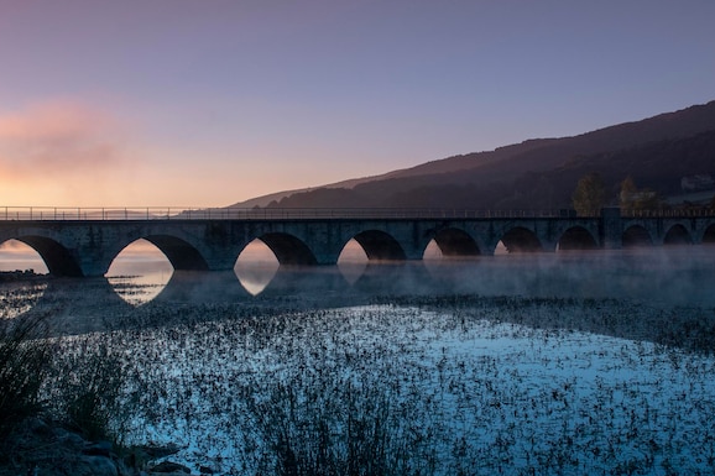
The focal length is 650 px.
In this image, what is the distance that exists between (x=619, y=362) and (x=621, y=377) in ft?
5.33

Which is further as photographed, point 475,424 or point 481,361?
point 481,361

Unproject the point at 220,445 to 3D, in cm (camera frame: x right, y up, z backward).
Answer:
(-220, -335, -1053)

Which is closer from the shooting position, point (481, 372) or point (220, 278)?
point (481, 372)

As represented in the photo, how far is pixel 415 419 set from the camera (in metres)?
11.6

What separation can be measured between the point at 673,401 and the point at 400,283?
2792cm

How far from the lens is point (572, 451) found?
10.0 m

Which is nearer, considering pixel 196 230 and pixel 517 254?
pixel 196 230

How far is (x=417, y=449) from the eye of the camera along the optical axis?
9915 mm

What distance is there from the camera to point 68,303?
2988cm

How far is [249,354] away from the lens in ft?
57.8

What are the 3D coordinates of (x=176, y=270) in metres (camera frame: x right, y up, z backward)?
(-15.57, -2.77, -56.03)

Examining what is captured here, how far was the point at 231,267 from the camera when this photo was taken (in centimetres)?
5232

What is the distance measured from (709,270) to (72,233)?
45.3 meters

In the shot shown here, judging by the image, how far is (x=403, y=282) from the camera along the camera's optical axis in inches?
1613

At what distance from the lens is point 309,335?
20.6m

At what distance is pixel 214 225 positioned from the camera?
50.6m

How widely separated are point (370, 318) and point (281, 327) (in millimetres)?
3762

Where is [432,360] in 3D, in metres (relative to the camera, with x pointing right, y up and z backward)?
(1.90, -3.11, -16.49)

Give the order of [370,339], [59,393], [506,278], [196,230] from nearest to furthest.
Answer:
[59,393] < [370,339] < [506,278] < [196,230]

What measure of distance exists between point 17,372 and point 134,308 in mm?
20717

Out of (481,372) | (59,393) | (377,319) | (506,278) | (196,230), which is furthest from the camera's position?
(196,230)

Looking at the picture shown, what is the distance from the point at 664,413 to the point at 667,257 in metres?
58.7
